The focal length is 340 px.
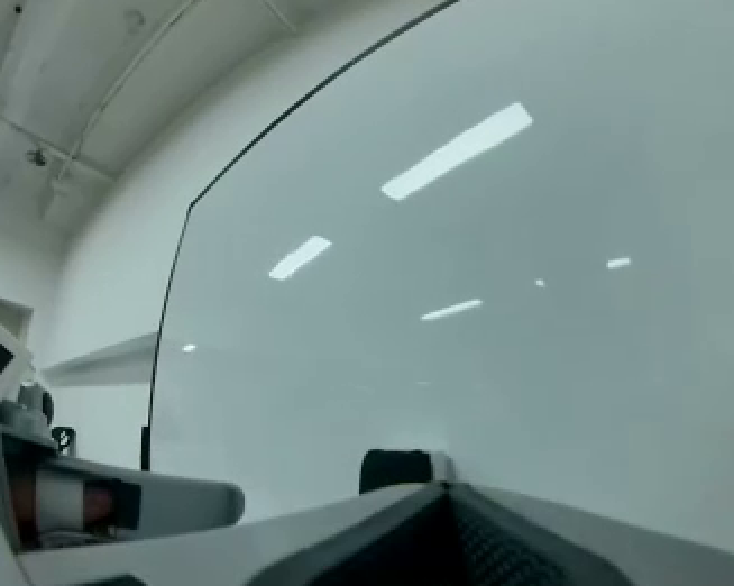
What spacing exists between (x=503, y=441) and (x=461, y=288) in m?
0.111

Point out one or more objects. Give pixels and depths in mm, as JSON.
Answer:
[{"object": "eraser", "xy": [396, 472], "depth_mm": 196}]

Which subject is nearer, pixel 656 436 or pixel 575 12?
pixel 656 436

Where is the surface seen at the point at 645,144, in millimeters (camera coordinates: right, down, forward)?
(178, -104, 167)

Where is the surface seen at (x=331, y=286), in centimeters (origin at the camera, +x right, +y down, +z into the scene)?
(-3.7, -0.7, 34.9)

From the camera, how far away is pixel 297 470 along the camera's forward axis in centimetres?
31.2

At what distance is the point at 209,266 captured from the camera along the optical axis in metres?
0.645

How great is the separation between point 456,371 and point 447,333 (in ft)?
0.095

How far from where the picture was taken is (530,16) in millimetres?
277

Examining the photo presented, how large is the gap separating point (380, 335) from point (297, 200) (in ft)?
0.868

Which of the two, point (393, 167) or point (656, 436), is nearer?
point (656, 436)

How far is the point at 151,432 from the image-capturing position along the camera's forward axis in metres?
0.693

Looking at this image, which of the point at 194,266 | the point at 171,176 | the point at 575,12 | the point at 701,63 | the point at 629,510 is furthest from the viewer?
the point at 171,176

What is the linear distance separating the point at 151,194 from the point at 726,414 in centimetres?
223.0

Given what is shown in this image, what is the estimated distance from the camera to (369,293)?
0.307 m

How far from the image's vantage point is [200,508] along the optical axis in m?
0.141

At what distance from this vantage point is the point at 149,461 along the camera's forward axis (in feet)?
2.225

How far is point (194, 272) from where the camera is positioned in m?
0.708
